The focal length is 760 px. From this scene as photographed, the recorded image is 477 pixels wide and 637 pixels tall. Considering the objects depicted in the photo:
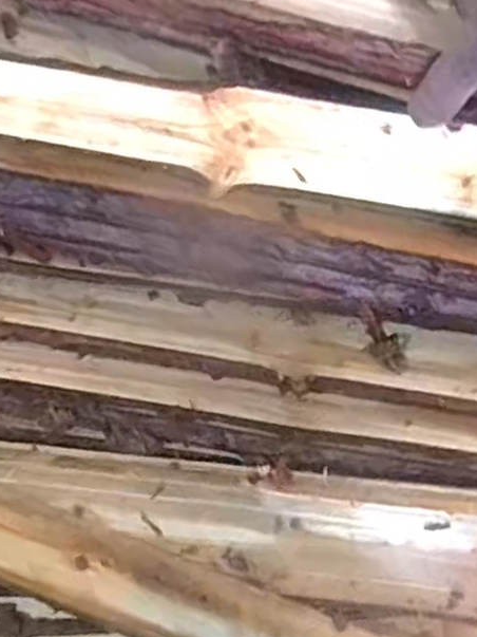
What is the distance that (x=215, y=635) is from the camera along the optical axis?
17.69 inches

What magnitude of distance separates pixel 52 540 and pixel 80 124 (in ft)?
0.904

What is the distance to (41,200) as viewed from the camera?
54.7 centimetres

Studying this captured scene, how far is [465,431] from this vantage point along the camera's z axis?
482 mm

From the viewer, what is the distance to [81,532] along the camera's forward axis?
492 millimetres

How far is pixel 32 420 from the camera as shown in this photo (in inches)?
20.94

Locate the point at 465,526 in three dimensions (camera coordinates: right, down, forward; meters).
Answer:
(0.137, 0.125, 0.431)

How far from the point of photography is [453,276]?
1.621 ft

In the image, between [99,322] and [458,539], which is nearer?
[458,539]

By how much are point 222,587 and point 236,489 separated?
6.3 cm

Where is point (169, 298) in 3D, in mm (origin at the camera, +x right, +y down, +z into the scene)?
(-47, -11, 557)

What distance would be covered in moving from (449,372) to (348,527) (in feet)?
0.427

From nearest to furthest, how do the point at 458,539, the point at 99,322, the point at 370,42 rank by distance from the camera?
1. the point at 458,539
2. the point at 370,42
3. the point at 99,322

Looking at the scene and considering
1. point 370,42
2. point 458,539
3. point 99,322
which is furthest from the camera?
point 99,322

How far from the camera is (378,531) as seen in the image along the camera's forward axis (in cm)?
44.7

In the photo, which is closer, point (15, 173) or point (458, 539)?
point (458, 539)

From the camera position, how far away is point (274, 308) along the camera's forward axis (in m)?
0.542

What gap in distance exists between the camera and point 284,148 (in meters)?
0.517

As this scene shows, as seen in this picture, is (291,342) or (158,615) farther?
(291,342)

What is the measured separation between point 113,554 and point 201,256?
20.7 cm

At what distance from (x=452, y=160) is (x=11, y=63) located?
29.3 cm

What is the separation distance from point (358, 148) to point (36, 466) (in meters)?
0.293

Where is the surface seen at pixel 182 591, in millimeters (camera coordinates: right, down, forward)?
(-36, 172, 461)
